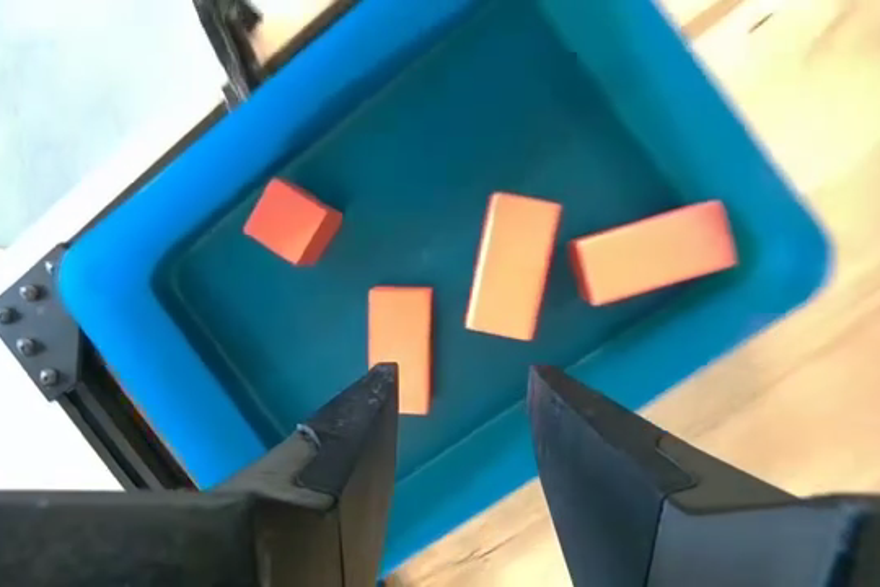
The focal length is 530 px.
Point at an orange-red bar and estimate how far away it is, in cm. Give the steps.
Location: (520, 230)
Opposite edges: (498, 335), (526, 198)
Apparent size = √((526 − 498)² + (335 − 198)²) = 140 px
True size ≈ 6.1 cm
Distance = focal length × true size / apparent size = 530 × 6.1 / 140 = 23.1 cm
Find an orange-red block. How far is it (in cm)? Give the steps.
Location: (672, 247)
Opposite edges: (577, 275), (729, 230)
Apparent size = √((729 − 577)² + (275 − 230)²) = 159 px
True size ≈ 6.5 cm
Distance = focal length × true size / apparent size = 530 × 6.5 / 159 = 21.7 cm
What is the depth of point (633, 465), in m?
0.07
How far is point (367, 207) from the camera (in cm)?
26.6
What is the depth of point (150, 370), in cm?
23.5
